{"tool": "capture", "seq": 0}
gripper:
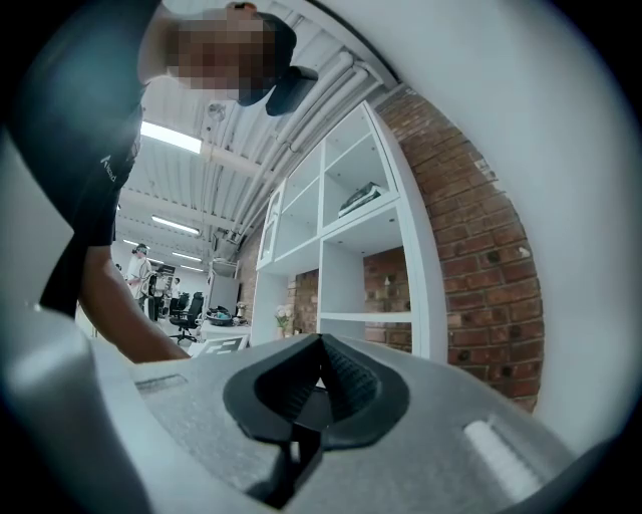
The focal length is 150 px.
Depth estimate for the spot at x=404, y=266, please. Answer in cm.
Approximately 57 cm.
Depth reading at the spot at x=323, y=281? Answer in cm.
I'd estimate 46 cm.
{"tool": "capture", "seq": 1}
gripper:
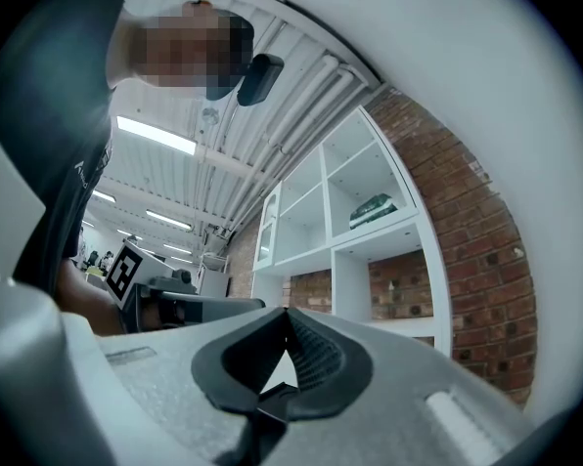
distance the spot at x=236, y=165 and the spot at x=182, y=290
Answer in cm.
It comes to 227 cm.
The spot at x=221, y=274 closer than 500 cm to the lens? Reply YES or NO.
YES
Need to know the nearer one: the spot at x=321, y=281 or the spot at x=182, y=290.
That's the spot at x=182, y=290.
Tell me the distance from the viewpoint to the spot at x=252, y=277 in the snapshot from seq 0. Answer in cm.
Around 235 cm.
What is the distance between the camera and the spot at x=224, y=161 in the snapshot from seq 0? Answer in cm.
I'd say 170 cm.
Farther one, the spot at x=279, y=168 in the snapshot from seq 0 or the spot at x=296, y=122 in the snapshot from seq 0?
Looks like the spot at x=279, y=168 in the snapshot from seq 0.
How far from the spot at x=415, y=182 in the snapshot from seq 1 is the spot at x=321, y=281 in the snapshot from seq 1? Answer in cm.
approx 77 cm
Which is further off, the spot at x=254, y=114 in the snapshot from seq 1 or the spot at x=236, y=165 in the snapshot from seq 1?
the spot at x=236, y=165 in the snapshot from seq 1
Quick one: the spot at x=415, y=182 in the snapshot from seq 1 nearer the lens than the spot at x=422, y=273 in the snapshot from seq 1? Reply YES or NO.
NO
